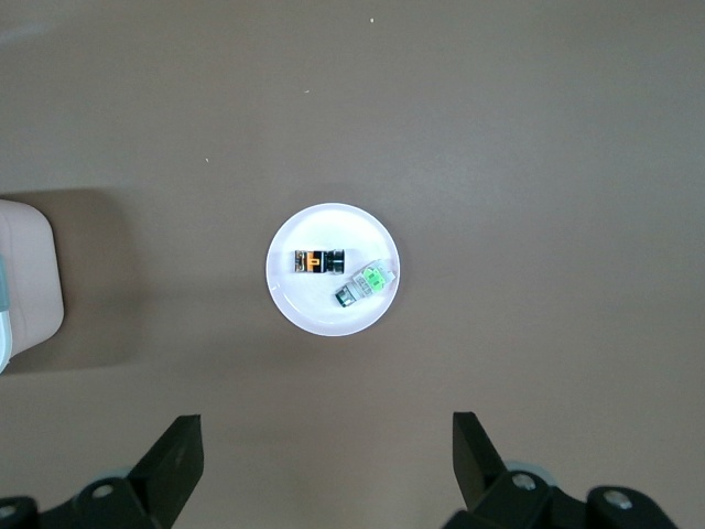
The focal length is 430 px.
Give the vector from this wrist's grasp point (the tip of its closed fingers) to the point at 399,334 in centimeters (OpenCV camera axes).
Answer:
(7.4, 3.8, 44.9)

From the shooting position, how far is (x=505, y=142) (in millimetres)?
585

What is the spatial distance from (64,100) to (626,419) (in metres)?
0.922

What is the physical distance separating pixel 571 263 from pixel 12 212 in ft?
2.408

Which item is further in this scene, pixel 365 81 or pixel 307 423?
pixel 307 423

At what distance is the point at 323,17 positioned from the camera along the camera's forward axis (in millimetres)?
569

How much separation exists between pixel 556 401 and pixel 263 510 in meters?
0.468

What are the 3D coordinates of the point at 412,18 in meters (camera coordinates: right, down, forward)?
(0.077, -0.334, 0.569)

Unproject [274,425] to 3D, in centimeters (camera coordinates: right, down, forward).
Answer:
(-11.9, 23.6, 62.7)

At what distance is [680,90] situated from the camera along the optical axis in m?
0.577

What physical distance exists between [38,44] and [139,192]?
0.236 metres

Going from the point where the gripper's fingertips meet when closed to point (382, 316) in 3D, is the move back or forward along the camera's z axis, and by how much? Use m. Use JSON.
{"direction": "forward", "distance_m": 0.446}

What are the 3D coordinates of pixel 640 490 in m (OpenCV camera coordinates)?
(0.430, 0.338, 0.636)

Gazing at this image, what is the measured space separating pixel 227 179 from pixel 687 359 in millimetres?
711

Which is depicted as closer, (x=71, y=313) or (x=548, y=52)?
(x=548, y=52)

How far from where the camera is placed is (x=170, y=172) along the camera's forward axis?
59.1 cm

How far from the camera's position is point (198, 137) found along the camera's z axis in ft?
1.922

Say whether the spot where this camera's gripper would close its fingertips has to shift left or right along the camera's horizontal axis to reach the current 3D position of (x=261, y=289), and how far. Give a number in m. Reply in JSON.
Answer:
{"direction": "left", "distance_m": 0.122}

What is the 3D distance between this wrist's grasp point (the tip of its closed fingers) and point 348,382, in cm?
47.0

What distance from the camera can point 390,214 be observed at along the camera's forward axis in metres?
0.596

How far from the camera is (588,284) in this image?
1.984ft

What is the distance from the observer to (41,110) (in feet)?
1.912

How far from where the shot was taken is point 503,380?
24.38 inches

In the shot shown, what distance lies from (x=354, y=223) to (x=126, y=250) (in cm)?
32.6

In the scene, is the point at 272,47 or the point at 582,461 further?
the point at 582,461
